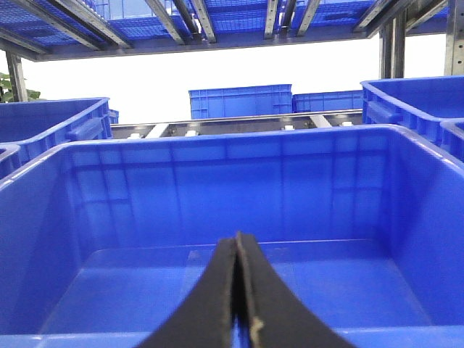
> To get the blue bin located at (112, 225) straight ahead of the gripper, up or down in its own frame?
down
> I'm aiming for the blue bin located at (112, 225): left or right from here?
left
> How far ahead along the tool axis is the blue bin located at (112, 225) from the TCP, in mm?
334 mm
